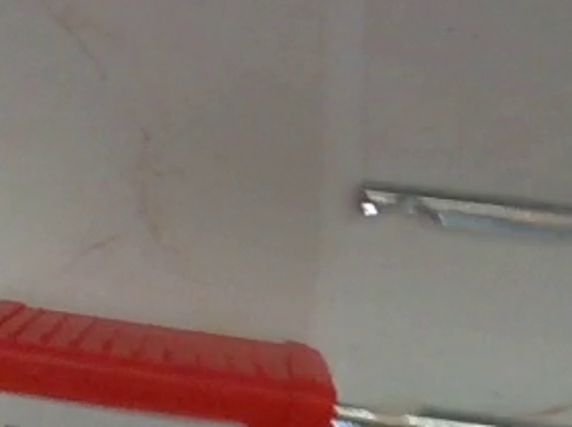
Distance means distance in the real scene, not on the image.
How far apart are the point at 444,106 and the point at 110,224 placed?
0.144 ft

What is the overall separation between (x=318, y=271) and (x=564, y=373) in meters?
0.034

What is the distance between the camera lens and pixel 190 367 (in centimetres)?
8.7

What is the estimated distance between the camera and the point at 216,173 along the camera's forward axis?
104 millimetres

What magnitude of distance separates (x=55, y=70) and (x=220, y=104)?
2.2 cm

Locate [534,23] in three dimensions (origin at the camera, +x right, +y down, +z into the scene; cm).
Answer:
(2.9, -2.2, 10.5)

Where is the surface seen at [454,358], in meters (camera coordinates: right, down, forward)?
(0.021, 0.019, 0.107)

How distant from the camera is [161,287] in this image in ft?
0.341

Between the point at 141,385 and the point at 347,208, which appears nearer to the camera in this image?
the point at 141,385

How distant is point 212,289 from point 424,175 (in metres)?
0.030

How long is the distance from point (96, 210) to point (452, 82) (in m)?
0.047

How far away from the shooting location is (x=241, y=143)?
0.104m

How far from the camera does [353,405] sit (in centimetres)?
10.6

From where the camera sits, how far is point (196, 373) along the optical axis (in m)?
0.086

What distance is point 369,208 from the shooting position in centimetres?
10.5

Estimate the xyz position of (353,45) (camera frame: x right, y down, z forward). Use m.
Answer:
(0.008, -0.020, 0.104)

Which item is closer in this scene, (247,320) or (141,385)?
(141,385)

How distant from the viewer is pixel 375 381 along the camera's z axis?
0.349 feet

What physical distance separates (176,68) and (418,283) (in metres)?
0.041

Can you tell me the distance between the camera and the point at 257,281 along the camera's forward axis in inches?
4.12
